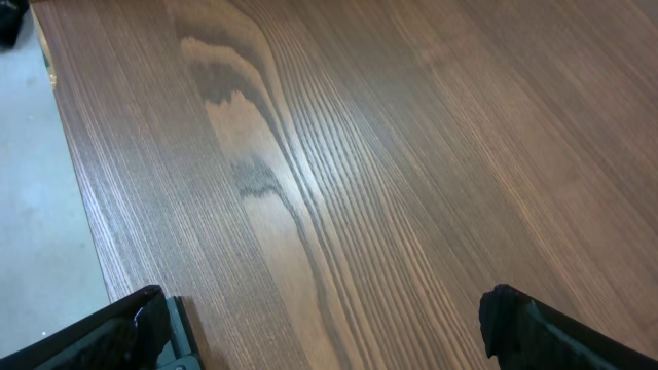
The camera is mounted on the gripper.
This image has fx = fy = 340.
Camera distance of the spot at pixel (142, 194)? Answer in cm. Tell me briefly.
About 34.5cm.
Which one is more in the foreground, the spot at pixel (577, 58) or the spot at pixel (187, 111)? Tell me briefly.
The spot at pixel (187, 111).
How far away does the table at (390, 153) sit from the point where this was shot? Answer in cm. Answer in a sentence.
The camera is 38.5cm from the table at (390, 153).
Give me the direct distance from the spot at pixel (577, 58) to the table at (390, 153). Answer in cm. Answer in a sentence.
I'd say 32.1cm.
Is the spot at pixel (288, 315) in front of the spot at pixel (215, 52), as seen from the camera? (Y/N)
Y.
For this image, determine the depth of the spot at pixel (110, 263). Answer in cm. Tell me briefly.
Depth: 32.0cm.
